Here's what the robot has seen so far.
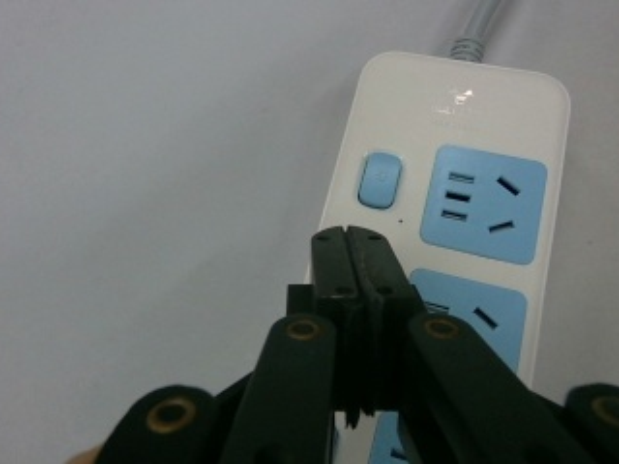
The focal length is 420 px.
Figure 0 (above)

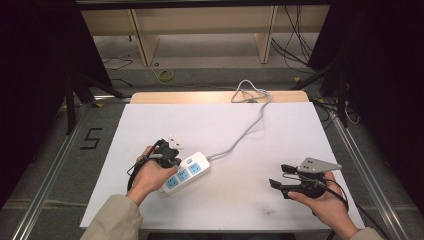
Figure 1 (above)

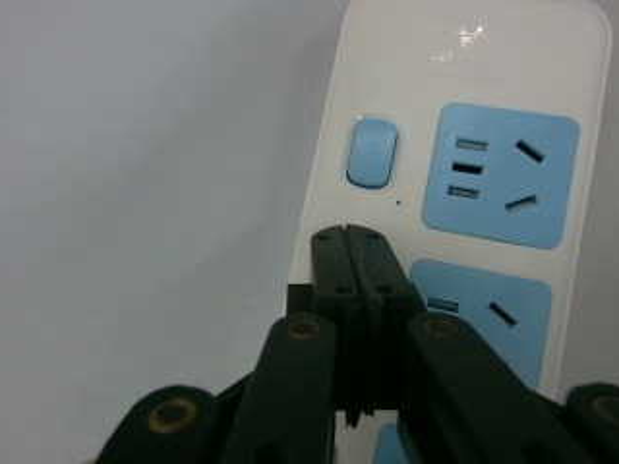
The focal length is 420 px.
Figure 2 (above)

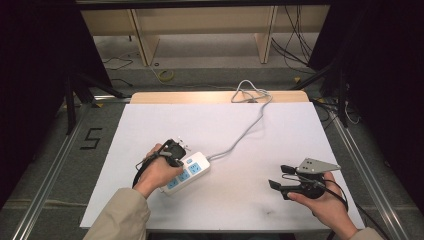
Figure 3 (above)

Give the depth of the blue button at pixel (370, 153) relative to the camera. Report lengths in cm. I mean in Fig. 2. I'd say 11.7 cm.
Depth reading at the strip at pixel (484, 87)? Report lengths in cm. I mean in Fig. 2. Roughly 11.4 cm.
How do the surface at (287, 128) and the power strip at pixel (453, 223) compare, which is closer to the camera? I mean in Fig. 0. the power strip at pixel (453, 223)
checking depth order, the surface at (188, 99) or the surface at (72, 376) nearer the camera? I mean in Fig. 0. It's the surface at (72, 376).
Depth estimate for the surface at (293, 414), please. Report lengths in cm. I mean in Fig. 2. Its depth is about 5.3 cm.
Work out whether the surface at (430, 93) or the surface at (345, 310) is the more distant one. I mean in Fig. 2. The surface at (430, 93) is the farther one.
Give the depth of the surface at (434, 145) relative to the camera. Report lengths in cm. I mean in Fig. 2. The camera is 11.5 cm from the surface at (434, 145).
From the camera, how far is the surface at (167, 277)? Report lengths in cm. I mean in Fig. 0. The depth is 17.1 cm.
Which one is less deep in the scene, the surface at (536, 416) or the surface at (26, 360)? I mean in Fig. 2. The surface at (536, 416), I think.
